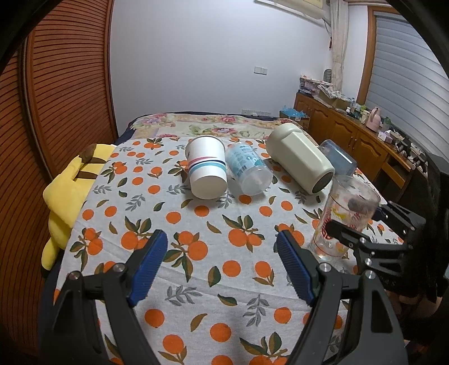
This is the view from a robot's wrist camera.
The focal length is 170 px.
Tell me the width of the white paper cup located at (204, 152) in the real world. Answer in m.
Around 0.054 m across.
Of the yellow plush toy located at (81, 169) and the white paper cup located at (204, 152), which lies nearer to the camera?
The white paper cup, by the look of it.
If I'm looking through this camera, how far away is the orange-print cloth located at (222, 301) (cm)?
Roughly 15.1 cm from the viewpoint.
